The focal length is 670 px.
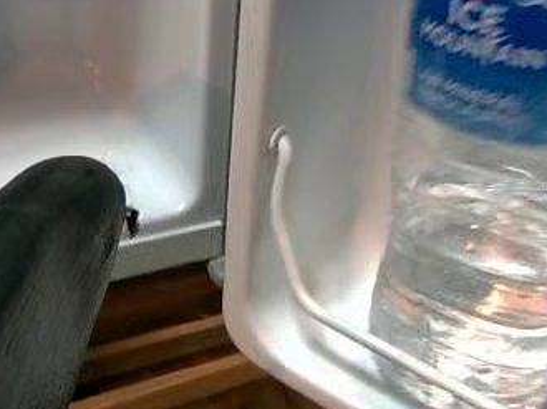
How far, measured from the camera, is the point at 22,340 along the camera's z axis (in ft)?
0.224

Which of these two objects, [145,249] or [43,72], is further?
[43,72]

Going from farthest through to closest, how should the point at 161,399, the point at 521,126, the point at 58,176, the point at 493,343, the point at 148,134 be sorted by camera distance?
the point at 148,134
the point at 161,399
the point at 493,343
the point at 521,126
the point at 58,176

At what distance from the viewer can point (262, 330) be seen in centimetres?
23.0

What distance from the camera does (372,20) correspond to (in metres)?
0.200

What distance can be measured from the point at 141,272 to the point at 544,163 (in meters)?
0.243

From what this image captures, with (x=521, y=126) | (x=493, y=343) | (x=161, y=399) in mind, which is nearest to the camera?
(x=521, y=126)

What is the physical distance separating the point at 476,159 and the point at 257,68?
67mm

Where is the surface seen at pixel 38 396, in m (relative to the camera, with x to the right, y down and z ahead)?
(-0.025, 0.020, 0.073)

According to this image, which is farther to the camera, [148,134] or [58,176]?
[148,134]

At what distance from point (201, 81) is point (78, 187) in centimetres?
24.6

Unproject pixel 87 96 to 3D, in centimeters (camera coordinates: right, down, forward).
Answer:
(-12.6, -7.3, 44.6)

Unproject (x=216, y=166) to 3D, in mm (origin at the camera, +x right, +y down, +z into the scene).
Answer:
(-29, -20, 341)

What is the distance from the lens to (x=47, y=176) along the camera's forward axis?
0.085m

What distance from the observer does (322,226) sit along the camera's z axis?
8.92 inches

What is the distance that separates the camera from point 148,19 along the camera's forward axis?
37.4 cm

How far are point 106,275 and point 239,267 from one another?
4.93 inches

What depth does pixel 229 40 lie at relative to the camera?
0.298m

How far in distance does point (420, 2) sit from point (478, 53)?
0.019m

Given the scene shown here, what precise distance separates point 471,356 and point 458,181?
0.053 meters

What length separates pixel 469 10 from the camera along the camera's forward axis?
13.4 cm

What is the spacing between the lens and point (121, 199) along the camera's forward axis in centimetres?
10.2
